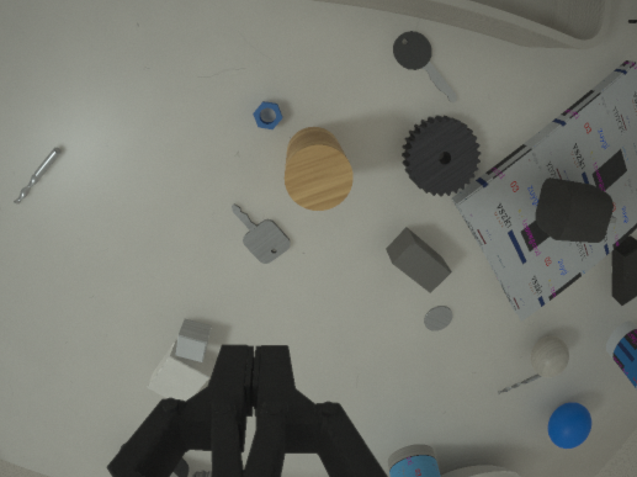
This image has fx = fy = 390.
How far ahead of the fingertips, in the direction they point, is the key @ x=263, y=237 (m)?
Something like 0.147m.
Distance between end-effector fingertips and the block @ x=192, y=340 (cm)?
Looks like 17.5cm.
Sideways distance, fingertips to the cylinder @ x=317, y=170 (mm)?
Maybe 26mm to the right.
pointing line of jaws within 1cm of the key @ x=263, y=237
No
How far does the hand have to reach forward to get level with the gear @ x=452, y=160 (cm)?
Around 13.5cm to go.
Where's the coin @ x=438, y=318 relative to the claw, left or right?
Looks like right.
